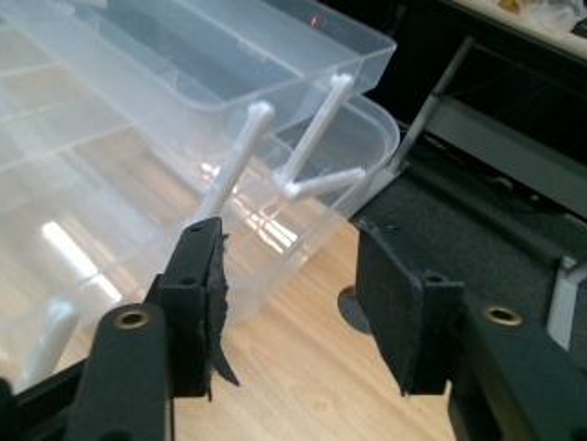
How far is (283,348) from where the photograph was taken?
299 millimetres

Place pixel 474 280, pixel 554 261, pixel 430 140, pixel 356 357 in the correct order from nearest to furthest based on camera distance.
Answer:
1. pixel 356 357
2. pixel 474 280
3. pixel 554 261
4. pixel 430 140

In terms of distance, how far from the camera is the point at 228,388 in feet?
0.870

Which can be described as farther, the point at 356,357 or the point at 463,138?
the point at 463,138

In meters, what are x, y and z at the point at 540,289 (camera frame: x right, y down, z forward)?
(0.859, 0.241, 1.473)

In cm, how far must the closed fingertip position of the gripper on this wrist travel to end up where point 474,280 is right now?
144.6

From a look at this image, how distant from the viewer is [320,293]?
34.7cm

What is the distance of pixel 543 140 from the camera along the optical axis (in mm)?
1580

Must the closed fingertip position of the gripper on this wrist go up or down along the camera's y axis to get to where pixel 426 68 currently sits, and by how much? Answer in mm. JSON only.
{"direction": "up", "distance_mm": 661}

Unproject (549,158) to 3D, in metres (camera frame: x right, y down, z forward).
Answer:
(0.838, -0.203, 1.388)

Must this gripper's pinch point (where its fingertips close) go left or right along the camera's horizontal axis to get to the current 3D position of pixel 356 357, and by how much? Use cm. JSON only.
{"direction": "right", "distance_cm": 4.9}

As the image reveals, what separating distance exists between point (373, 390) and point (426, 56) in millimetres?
1734

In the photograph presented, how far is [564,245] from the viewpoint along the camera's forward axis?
66.89 inches

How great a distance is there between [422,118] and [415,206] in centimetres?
33.5

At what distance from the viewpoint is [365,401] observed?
0.290 meters

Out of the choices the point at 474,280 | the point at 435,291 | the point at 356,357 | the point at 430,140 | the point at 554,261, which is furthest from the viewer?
the point at 430,140

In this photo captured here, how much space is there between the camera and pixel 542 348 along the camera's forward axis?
6.4 cm

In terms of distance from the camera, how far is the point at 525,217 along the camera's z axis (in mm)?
1766

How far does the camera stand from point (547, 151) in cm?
139.3

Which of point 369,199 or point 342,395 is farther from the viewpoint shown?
point 369,199

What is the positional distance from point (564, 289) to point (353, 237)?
4.555 ft

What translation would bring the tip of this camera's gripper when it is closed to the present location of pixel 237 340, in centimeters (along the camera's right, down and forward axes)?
(-4.0, 8.2, 17.8)

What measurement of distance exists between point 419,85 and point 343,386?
1777 mm

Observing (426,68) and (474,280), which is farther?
(426,68)

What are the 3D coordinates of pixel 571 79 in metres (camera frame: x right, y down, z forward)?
(0.528, -0.269, 0.808)

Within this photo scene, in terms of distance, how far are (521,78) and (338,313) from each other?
1512 millimetres

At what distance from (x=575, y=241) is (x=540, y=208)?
181 mm
